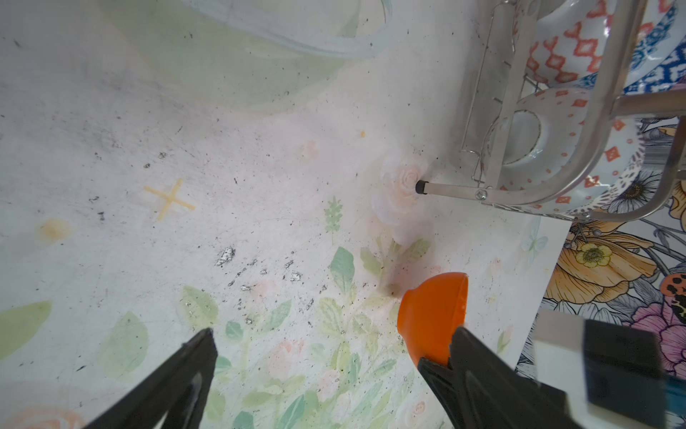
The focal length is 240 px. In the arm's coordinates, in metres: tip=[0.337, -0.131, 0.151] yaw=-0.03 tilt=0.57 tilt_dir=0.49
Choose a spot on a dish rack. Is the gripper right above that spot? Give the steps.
Dish rack: at (611, 104)
Where the gripper would land: (254, 239)
Offset right in the image ≈ 0.202 m
Offset up in the image ≈ 0.099 m
Image right, in the arm's axes = (cos(yaw), sin(yaw)) = (cos(-0.03), sin(-0.03)) = (1.000, -0.030)
Image up, in the arm's axes = (-sin(yaw), cos(yaw)) = (0.030, 1.000)
Move = offset right × image right + offset up × image up = 0.202 × (1.000, -0.030) + 0.099 × (0.030, 1.000) = (0.205, 0.093) m
Target = tip + move = (0.337, -0.131) + (0.205, 0.093) = (0.542, -0.038) m
Distance to move = √(0.205² + 0.093²) = 0.225 m
Lined up (within 0.02 m)? 0.225 ≥ 0.02, so no
